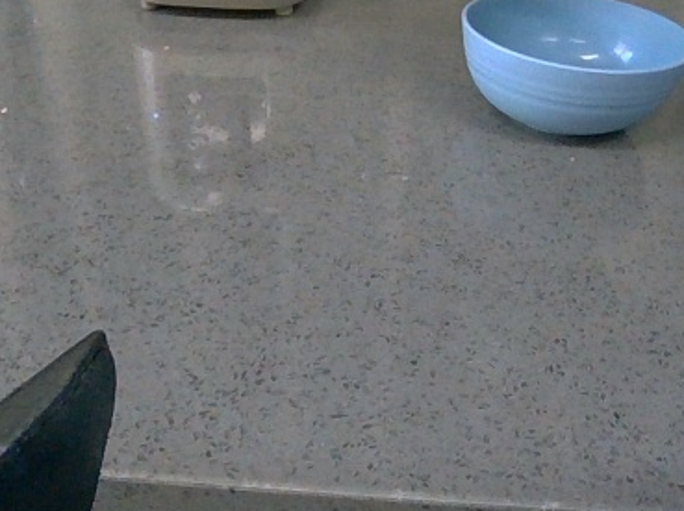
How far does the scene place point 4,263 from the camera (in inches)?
12.35

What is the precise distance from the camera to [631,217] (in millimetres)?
361

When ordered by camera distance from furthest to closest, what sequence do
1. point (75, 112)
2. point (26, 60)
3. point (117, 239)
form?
point (26, 60) → point (75, 112) → point (117, 239)

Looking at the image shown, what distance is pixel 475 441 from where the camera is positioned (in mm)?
248

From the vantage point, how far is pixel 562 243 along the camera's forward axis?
34.1 centimetres

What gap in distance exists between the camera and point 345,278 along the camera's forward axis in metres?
0.313

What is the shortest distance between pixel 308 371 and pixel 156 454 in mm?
60

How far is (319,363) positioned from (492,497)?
0.253 ft

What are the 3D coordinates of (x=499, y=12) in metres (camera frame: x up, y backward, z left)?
(0.155, -0.460, -0.100)

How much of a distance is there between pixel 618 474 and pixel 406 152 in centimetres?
21.4

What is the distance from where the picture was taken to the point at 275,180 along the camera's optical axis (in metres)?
0.377

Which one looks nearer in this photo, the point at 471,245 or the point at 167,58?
the point at 471,245

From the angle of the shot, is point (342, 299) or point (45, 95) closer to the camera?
point (342, 299)

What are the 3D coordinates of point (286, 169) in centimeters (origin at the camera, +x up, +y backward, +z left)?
(4.5, -38.6, 2.9)

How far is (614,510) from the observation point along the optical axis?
0.230 m

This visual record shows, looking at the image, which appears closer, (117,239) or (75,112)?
(117,239)

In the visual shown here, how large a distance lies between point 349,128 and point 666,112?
0.672ft

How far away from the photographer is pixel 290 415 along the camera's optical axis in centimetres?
25.4

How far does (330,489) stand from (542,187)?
21.1cm

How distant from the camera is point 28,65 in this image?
1.589 feet

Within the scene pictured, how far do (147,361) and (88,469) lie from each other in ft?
0.598

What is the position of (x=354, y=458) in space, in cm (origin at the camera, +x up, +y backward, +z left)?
(-6.5, -24.1, -0.4)

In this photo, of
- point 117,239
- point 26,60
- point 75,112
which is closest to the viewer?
point 117,239
